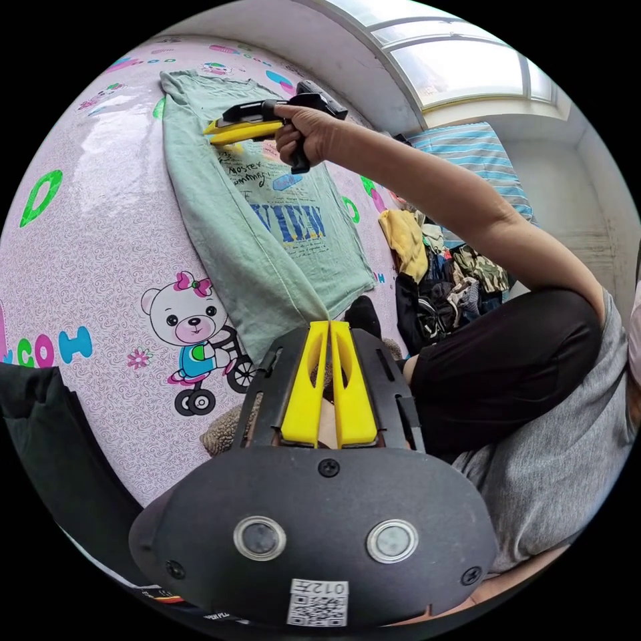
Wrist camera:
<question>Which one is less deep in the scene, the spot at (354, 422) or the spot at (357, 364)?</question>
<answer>spot at (354, 422)</answer>
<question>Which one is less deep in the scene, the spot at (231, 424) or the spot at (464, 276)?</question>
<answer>spot at (231, 424)</answer>
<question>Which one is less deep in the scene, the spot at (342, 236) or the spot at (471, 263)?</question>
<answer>spot at (342, 236)</answer>
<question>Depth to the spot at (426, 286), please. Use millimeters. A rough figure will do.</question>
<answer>970</answer>
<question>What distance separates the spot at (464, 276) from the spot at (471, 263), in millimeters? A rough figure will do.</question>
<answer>129</answer>
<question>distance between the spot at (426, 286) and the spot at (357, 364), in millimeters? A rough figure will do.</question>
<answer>1080</answer>
